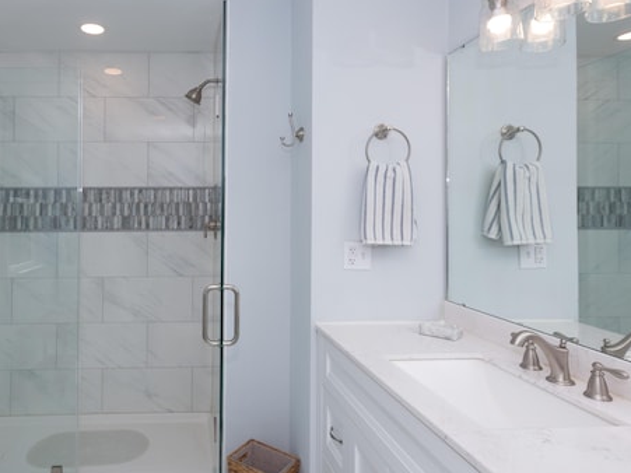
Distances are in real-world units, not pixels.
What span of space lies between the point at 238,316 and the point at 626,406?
161cm

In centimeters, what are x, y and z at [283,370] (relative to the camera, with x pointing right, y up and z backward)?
(-16, -66, -257)

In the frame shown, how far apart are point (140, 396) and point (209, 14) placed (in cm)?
245

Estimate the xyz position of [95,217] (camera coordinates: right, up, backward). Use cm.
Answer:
(-148, 13, -349)

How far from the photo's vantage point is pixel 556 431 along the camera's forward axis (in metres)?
1.05

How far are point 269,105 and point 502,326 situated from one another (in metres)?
1.50

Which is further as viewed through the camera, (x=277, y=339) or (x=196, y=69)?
(x=196, y=69)

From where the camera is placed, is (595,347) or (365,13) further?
(365,13)

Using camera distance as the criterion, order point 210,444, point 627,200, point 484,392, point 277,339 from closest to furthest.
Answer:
1. point 627,200
2. point 484,392
3. point 277,339
4. point 210,444

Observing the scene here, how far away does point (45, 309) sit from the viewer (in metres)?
2.77

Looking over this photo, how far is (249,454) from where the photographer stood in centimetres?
243

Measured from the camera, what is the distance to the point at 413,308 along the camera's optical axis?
7.24 feet

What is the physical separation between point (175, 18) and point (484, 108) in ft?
6.02

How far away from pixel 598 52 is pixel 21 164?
8.68 feet

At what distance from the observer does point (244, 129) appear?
255cm

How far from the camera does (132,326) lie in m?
3.51

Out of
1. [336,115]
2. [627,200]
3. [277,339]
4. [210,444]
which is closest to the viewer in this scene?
[627,200]

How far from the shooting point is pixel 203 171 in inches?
141

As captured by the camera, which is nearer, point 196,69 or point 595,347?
point 595,347

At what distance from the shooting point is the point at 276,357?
2563 millimetres

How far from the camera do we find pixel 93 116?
3490 millimetres

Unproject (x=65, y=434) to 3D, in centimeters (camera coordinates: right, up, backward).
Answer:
(-134, -106, -276)

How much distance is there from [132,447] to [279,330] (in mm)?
1318
